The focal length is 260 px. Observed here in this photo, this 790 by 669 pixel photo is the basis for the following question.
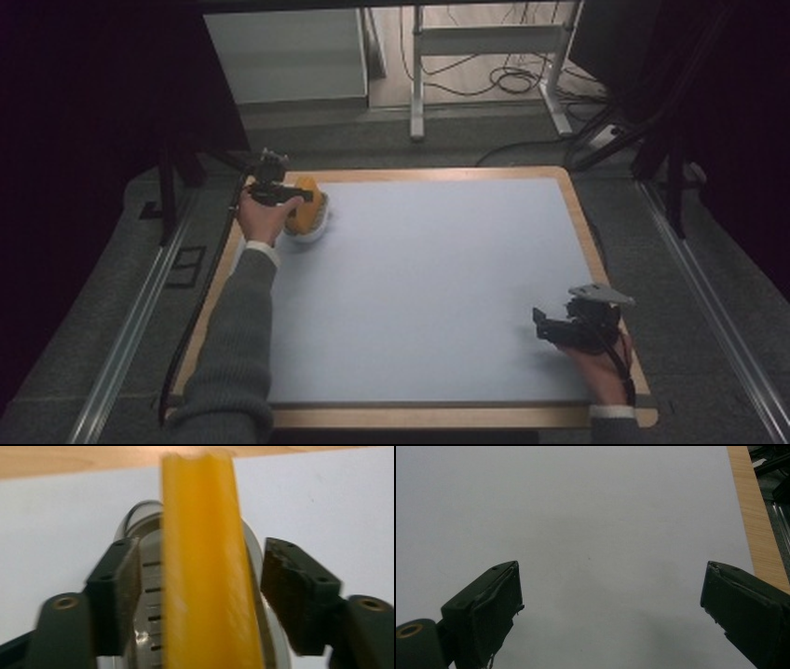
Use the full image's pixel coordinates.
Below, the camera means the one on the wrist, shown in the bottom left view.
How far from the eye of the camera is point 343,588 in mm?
214

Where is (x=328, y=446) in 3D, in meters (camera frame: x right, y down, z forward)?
(0.137, -0.115, 0.283)

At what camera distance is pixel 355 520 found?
245 mm

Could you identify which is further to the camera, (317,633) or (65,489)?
(65,489)

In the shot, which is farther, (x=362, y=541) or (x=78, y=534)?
(x=362, y=541)

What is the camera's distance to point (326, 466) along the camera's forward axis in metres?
0.26

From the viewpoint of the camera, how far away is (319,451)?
27.4cm

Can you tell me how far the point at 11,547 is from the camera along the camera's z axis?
0.17m

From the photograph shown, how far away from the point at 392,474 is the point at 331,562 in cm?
14.0

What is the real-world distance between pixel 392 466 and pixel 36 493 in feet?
1.11

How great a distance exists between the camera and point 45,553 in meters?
0.17

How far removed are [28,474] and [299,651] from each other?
0.21 meters

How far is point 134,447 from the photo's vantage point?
226 millimetres

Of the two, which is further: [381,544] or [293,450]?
[293,450]

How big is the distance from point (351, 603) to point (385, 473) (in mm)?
274

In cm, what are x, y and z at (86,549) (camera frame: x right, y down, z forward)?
(-7.6, -0.6, 17.9)

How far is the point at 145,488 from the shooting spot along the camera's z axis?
208 millimetres
